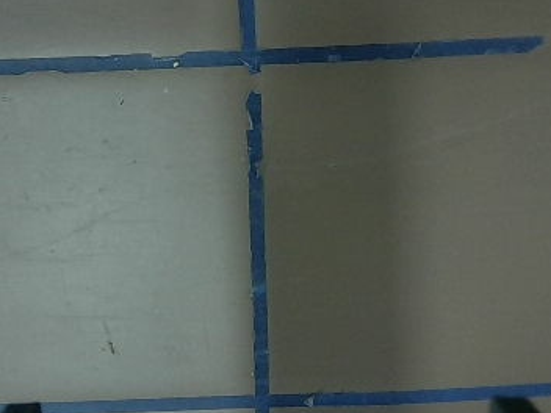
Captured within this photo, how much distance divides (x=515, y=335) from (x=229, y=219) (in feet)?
0.698

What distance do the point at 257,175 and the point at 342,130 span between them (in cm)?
6.2

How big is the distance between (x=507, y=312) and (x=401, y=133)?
0.478 feet

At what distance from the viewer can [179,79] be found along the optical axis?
1.490 feet

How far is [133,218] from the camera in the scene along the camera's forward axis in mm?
475

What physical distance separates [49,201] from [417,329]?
0.863 feet

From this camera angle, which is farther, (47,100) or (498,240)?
(498,240)

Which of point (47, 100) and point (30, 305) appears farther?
point (30, 305)

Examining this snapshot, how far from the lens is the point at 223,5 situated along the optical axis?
445 millimetres

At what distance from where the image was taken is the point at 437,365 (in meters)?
0.523

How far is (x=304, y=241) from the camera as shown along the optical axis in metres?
0.491

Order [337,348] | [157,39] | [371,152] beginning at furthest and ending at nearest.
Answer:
[337,348] → [371,152] → [157,39]

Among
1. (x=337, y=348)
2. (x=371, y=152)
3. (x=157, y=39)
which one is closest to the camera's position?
(x=157, y=39)

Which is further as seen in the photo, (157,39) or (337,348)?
(337,348)

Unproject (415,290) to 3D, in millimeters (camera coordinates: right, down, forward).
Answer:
(94, 56, 507)

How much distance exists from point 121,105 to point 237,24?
0.090 meters

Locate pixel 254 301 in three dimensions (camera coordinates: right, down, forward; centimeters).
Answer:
(-1.5, 6.4, 49.8)

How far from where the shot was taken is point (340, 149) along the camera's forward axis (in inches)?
18.76

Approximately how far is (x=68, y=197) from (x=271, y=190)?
0.134 metres

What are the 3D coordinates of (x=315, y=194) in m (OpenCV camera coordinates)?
(0.026, -0.008, 0.483)

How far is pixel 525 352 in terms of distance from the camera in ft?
1.726

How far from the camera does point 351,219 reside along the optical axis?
1.607 feet

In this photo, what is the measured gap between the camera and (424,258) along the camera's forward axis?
19.74 inches
